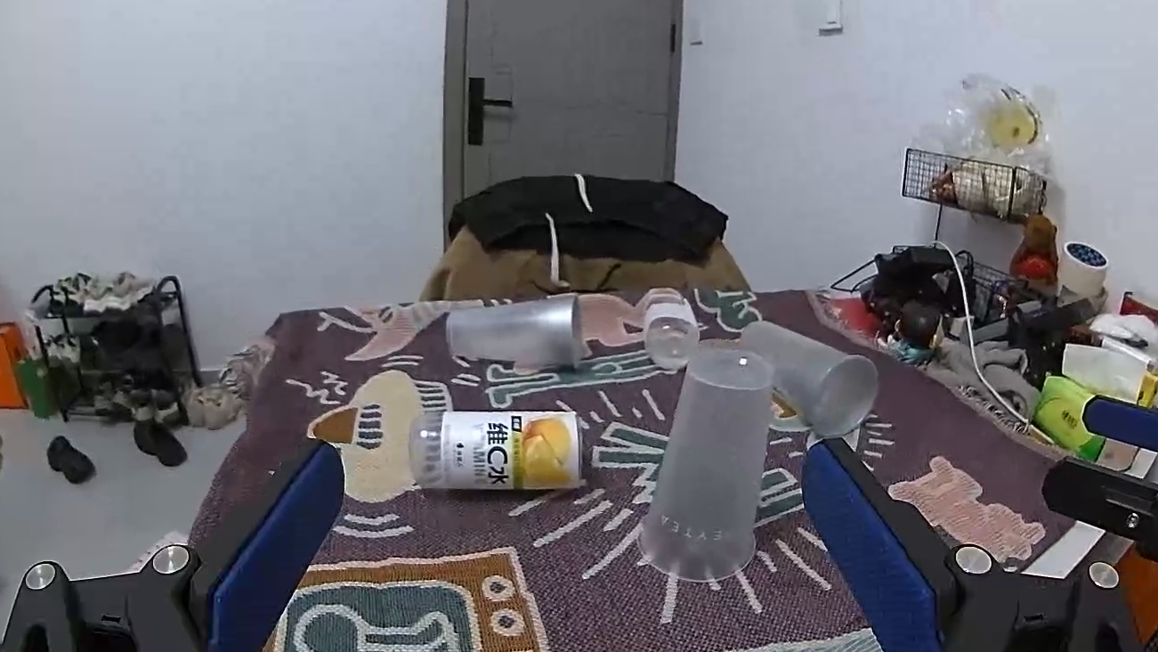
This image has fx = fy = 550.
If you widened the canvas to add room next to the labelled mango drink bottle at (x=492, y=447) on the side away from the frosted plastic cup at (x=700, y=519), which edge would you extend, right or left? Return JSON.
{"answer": "left"}
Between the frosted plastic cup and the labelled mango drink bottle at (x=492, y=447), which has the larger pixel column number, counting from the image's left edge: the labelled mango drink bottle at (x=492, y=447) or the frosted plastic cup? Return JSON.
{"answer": "the frosted plastic cup"}
